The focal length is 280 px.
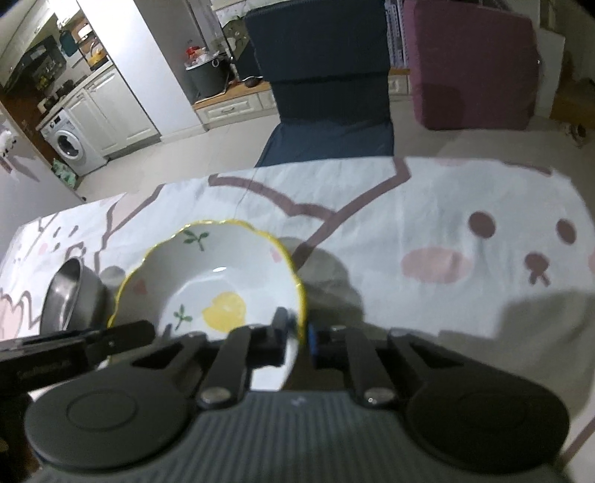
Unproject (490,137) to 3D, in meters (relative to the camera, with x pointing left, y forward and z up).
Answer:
(-1.104, 1.206, 0.660)

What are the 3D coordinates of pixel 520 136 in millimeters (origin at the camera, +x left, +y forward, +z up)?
(-1339, 1155, 695)

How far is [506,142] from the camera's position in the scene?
116.1cm

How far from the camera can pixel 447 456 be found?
0.034 meters

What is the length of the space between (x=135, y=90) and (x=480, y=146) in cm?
234.0

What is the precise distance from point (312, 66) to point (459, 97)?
0.997 metres

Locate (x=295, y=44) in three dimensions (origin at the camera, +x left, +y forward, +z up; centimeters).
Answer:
(0.8, 61.1, 57.9)

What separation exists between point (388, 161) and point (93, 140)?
2908 mm

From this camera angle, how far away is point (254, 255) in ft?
0.576

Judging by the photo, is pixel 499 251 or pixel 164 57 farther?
pixel 164 57

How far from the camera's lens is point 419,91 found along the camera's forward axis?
119.4 cm

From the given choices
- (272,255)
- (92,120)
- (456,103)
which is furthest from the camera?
(92,120)

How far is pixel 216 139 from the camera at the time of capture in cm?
177.7

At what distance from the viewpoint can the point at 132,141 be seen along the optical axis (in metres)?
2.042

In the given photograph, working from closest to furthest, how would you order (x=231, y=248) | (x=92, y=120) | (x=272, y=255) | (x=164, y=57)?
(x=272, y=255)
(x=231, y=248)
(x=164, y=57)
(x=92, y=120)

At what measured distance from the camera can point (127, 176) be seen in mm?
1934

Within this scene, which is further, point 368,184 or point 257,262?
point 368,184

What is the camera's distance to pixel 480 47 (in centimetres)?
86.0

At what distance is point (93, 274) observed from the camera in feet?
0.744

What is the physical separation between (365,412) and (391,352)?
3.2cm

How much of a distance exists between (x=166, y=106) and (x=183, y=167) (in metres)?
0.558

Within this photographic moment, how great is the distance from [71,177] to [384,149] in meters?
3.307
